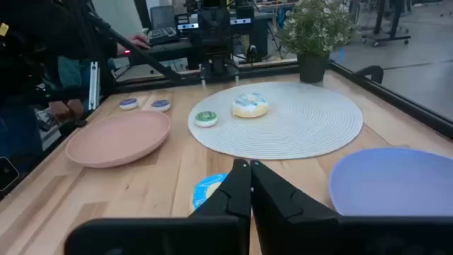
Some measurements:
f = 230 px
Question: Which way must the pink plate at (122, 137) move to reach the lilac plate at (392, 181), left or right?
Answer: right

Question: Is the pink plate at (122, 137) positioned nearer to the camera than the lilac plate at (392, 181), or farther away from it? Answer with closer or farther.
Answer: farther

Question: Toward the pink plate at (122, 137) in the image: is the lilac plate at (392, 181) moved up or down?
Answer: up

